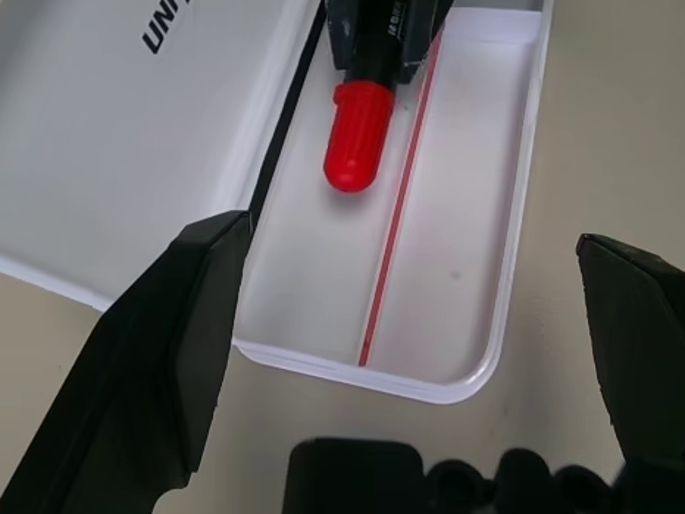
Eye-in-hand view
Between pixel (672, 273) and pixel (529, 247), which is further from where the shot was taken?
Pixel (529, 247)
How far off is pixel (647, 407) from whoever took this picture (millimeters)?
91mm
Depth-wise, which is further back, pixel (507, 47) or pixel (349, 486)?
Pixel (507, 47)
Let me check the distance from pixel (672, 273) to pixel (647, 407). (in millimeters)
22mm
